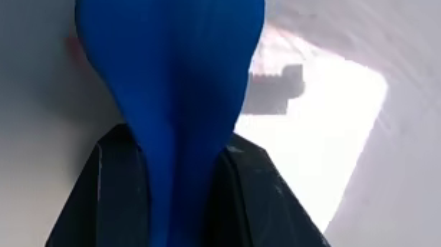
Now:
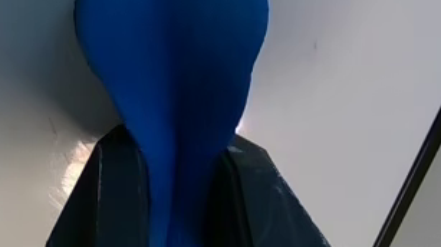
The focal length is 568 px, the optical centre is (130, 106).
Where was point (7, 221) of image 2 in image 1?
[287, 7]
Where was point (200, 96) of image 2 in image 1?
moved
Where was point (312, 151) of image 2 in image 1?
out of view
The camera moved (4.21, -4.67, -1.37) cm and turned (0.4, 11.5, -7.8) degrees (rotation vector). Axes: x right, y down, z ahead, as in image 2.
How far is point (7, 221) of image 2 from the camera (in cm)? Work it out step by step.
Same point in image 1: (287, 7)
Lens distortion: small
Without the rotation = (287, 7) rotated by (-0.4, -11.5, 7.8) degrees = (181, 28)
Shift in y = 28 − 221 = -193 px
Pixels from centre = 28 − 106 = -78 px
Depth = (focal length × move down − pixels from centre × move ahead) / shift = (568 × (-4.67) − (-78) × (-1.37)) / (-193) = (-2652.56 − 106.86) / (-193) = -2759.42 / (-193) = 14.3 cm
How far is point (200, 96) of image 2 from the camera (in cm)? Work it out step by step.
Same point in image 1: it moved, so can't triangulate
Estimated depth ≈ 10.6 cm
